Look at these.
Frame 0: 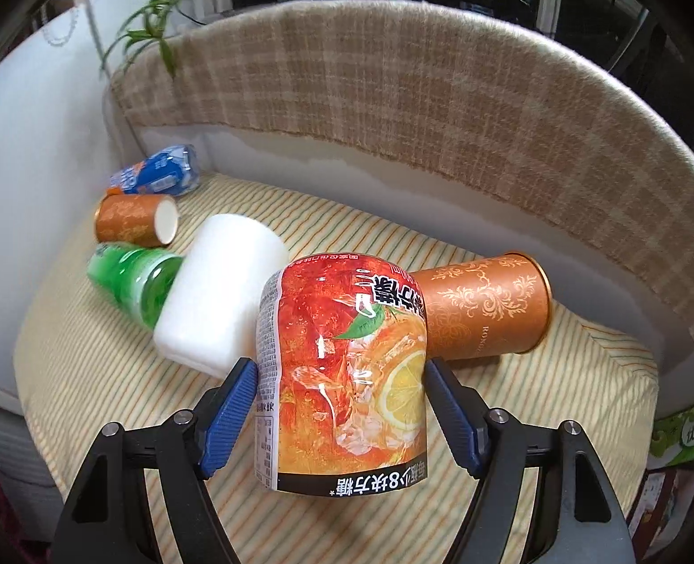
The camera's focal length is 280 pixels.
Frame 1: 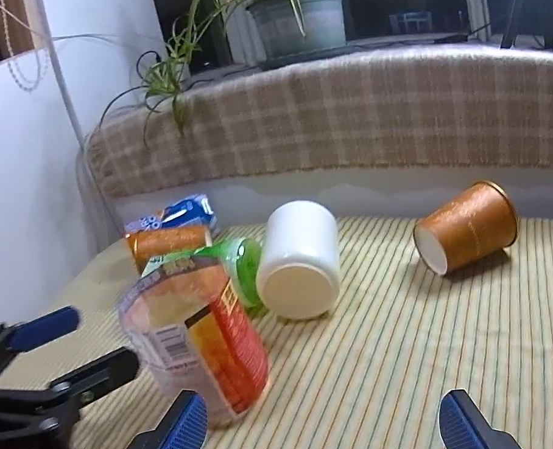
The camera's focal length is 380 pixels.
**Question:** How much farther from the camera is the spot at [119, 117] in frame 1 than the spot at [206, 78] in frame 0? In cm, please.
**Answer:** 37.7 cm

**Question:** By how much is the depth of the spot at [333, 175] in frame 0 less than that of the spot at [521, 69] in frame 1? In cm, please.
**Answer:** 4.7 cm

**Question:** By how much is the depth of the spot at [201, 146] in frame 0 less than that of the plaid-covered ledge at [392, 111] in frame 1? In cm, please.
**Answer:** 8.7 cm

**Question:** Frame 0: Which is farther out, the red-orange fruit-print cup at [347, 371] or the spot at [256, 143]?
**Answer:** the spot at [256, 143]

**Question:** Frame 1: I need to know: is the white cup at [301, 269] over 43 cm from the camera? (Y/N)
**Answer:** N

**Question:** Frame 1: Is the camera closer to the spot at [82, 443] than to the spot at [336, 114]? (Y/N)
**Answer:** Y

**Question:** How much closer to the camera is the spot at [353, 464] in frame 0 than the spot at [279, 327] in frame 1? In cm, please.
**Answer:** 24.2 cm

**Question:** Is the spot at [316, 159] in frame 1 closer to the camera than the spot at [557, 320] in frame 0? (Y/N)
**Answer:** N

